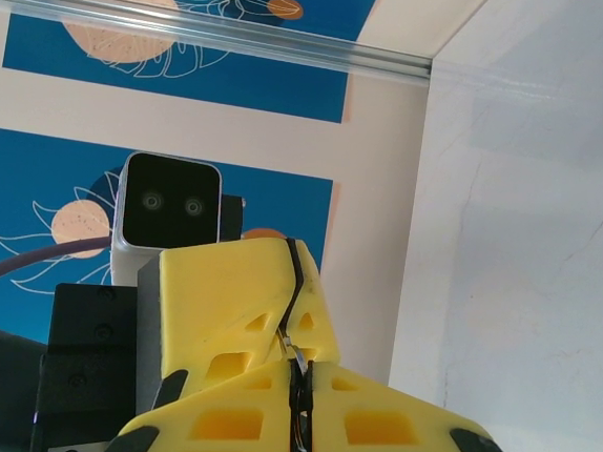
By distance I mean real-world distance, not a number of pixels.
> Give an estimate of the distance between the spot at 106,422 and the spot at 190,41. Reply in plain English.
Looks like 75.7 cm.
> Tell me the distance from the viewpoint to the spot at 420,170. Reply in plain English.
Approximately 69.0 cm.
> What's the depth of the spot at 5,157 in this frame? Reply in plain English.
Maybe 72.4 cm.
